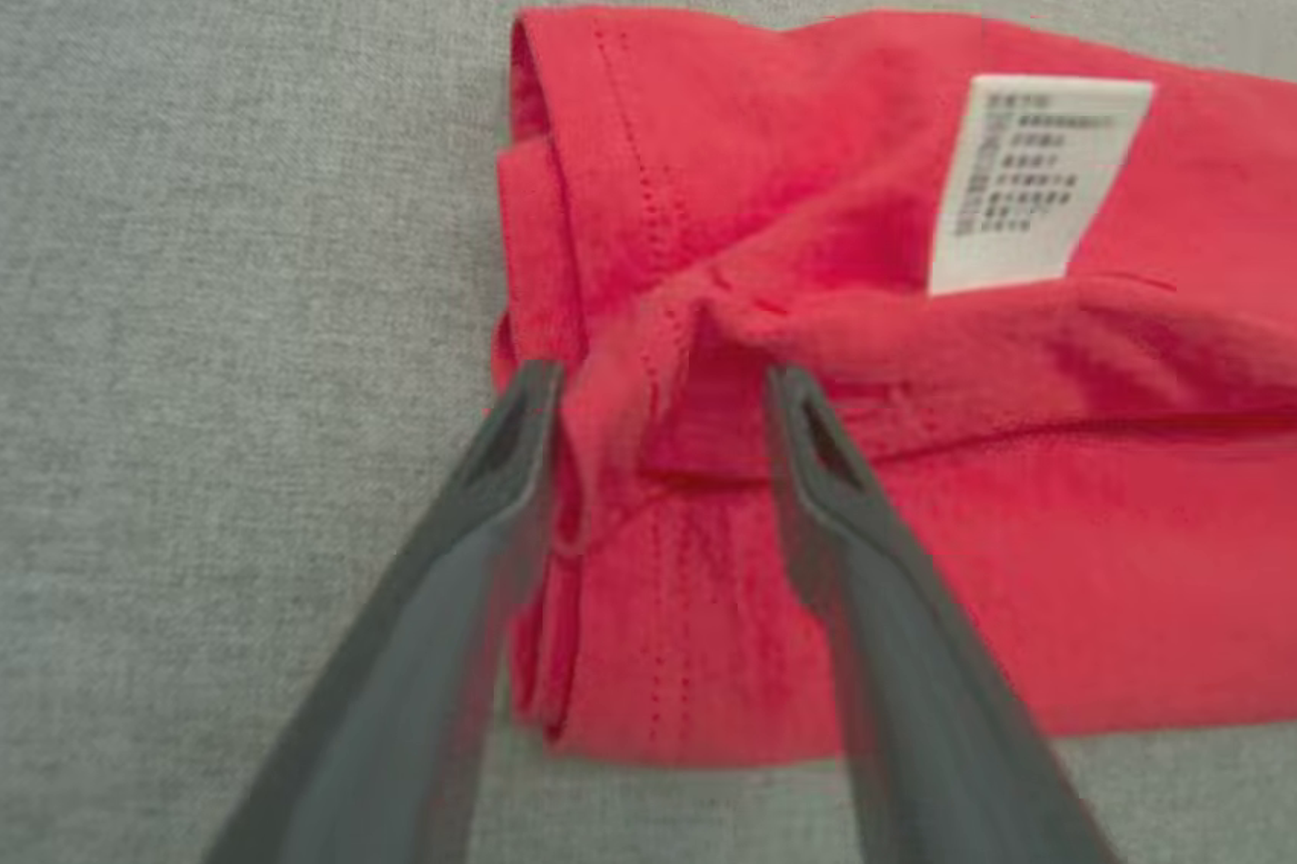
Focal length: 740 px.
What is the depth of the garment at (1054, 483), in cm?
15.2
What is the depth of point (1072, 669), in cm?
13.1
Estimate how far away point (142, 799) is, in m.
0.099
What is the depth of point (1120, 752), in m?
0.137
